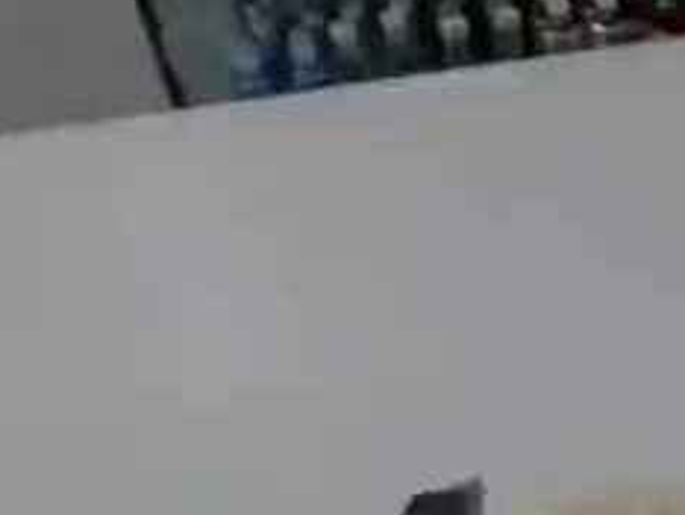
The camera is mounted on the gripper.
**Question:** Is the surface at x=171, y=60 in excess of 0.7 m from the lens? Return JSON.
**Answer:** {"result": true}

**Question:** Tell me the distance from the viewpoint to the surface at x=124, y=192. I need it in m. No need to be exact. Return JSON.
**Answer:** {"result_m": 0.55}

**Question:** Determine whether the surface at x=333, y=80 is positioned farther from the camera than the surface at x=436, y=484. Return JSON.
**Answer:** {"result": true}

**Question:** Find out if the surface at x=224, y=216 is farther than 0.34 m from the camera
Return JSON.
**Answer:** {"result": true}

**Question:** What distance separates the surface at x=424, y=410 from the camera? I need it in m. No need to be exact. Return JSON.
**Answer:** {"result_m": 0.34}

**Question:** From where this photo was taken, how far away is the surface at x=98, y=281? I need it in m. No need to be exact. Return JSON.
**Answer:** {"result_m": 0.48}

